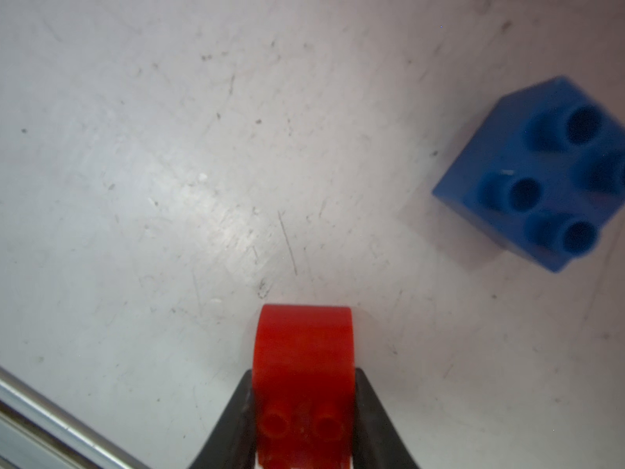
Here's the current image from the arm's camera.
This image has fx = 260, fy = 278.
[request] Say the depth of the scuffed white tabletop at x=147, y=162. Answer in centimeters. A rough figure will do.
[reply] Close to 9 centimeters.
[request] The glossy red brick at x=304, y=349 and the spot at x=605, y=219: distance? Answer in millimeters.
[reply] Looks like 82 millimeters.
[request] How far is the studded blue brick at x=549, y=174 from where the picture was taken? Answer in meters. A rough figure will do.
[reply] 0.06 meters, roughly.
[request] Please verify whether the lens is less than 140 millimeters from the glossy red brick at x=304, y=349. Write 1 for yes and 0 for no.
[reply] 1
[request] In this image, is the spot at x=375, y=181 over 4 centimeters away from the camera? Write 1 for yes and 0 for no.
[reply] 1
